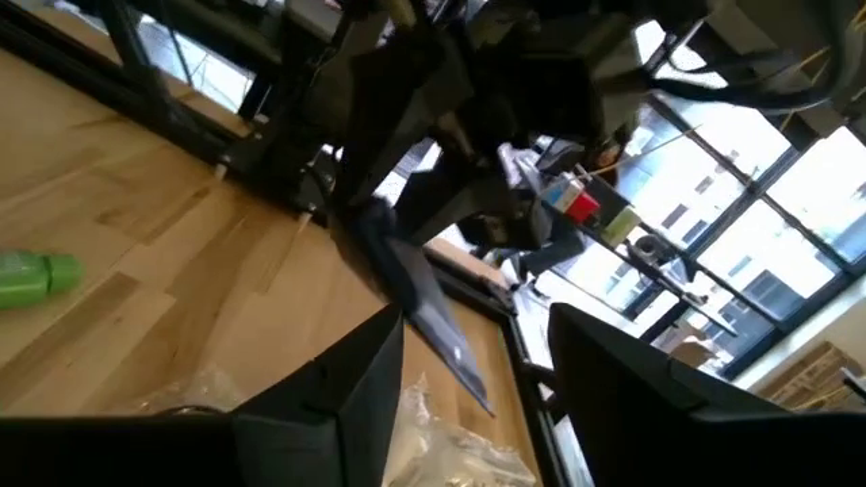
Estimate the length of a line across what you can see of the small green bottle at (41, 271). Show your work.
Real size ≈ 2.9 cm
Edges: (41, 254), (41, 300)
Apparent size = 300 − 254 = 46 px
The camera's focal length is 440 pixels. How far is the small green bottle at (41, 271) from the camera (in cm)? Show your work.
Depth = focal length × real size / apparent size = 440 × 2.9 / 46 = 27.7 cm
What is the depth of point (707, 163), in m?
3.651
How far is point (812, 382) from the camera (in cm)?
406.8
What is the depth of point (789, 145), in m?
3.543
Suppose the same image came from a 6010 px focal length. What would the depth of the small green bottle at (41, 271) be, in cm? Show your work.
Depth = focal length × real size / apparent size = 6010 × 2.9 / 46 = 378.9 cm
